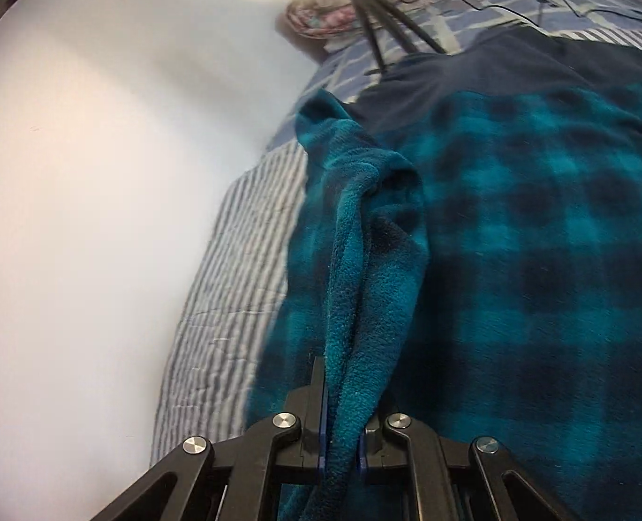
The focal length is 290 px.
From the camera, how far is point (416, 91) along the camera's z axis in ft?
0.810

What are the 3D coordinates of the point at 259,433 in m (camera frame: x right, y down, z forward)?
(-0.018, 0.048, 0.069)

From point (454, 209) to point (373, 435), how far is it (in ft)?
0.436

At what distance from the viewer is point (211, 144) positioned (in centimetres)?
54.8

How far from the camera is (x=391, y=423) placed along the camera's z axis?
7.4 cm

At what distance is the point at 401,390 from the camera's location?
0.126 meters

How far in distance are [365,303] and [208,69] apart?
725 millimetres

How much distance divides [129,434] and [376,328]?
48.6 cm

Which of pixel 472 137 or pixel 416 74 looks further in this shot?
pixel 416 74

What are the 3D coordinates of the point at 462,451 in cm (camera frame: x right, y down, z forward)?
(4.1, 5.4, 6.2)

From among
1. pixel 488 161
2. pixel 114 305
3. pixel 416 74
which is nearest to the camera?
pixel 488 161

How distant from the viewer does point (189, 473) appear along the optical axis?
52 mm

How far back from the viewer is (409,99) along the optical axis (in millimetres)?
248

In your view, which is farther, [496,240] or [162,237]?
[162,237]

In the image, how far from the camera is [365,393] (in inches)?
3.34

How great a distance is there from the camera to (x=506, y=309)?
113mm

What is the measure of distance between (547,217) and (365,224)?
0.334ft

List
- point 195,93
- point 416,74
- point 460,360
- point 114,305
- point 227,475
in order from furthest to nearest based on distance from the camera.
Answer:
point 195,93 > point 114,305 > point 416,74 > point 460,360 > point 227,475

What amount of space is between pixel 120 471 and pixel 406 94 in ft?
2.217

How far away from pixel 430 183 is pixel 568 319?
0.399ft

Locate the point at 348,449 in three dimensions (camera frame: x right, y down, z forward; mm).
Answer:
(8, 58, 75)

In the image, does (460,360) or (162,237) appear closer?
(460,360)

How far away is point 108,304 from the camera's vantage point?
362 mm
